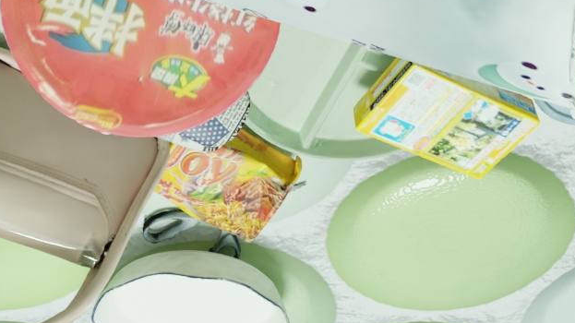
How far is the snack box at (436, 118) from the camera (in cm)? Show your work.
Edges: (369, 87), (517, 145)
Physical size ≈ 13.7 cm
Apparent size = √((517 − 369)² + (145 − 87)²) = 159 px
Focal length ≈ 850 px
Depth = focal length × physical size / apparent size = 850 × 13.7 / 159 = 73.2 cm
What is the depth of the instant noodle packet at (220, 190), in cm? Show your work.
Edges: (172, 144), (280, 207)
Physical size ≈ 11.5 cm
Apparent size = √((280 − 172)² + (207 − 144)²) = 125 px
Depth = focal length × physical size / apparent size = 850 × 11.5 / 125 = 78.2 cm
